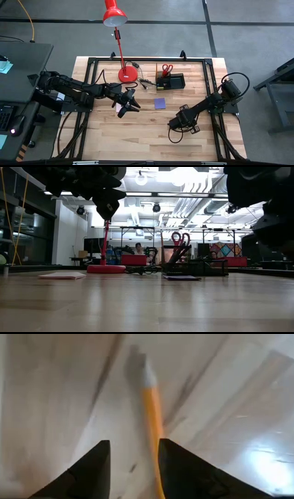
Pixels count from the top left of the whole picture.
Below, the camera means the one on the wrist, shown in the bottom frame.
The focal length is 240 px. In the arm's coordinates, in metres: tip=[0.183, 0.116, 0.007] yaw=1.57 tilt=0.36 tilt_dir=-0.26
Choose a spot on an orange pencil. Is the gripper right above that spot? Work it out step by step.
Orange pencil: pixel (153, 425)
Spot straight below the gripper: (138, 425)
Offset right in the image ≈ 0.007 m
Offset up in the image ≈ 0.001 m
Image right, in the arm's axes = (cos(yaw), sin(yaw)) = (cos(1.57), sin(1.57)) = (0.001, 1.000)
Image up, in the arm's axes = (-sin(yaw), cos(yaw)) = (-1.000, 0.001)
Move = offset right * image right + offset up * image up = 0.007 * (0.001, 1.000) + 0.001 * (-1.000, 0.001) = (-0.001, 0.007) m
Goal = tip + move = (0.183, 0.116) + (-0.001, 0.007) = (0.182, 0.123) m
Length of the move = sqrt((-0.001)^2 + 0.007^2) = 0.007 m
Lined up (within 0.02 m)? 0.007 < 0.02, so yes
